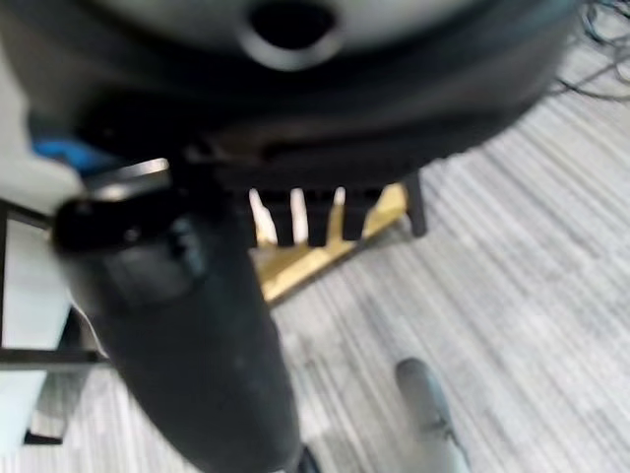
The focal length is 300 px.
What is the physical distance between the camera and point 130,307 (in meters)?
0.05

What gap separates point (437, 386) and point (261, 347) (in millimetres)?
514

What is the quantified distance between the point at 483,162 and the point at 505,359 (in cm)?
35.7

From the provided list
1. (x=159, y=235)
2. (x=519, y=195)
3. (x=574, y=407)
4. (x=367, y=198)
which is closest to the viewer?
(x=159, y=235)

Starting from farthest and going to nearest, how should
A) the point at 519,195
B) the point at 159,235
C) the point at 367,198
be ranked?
the point at 519,195
the point at 367,198
the point at 159,235

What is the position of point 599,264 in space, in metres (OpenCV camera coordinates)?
(0.452, 0.029, 0.454)

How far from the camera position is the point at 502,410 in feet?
1.48

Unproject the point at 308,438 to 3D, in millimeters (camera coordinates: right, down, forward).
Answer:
(-9, 366, 557)

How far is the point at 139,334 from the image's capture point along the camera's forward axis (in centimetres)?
5.2

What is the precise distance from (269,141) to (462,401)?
56.1cm

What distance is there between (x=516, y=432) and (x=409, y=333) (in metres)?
0.20

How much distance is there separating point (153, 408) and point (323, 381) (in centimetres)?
56.5

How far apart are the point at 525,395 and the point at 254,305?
55.8cm

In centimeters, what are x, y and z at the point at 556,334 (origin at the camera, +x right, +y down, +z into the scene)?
(38.2, 13.9, 45.4)

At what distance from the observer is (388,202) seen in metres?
0.51

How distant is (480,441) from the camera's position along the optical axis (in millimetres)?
450

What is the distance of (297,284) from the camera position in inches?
25.78

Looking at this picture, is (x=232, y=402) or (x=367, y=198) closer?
(x=232, y=402)

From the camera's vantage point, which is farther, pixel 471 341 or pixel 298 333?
pixel 298 333

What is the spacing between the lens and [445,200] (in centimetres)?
57.2

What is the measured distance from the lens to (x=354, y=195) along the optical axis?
4.27 inches

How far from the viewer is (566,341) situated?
447 mm

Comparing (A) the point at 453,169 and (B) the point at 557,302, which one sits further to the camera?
(A) the point at 453,169
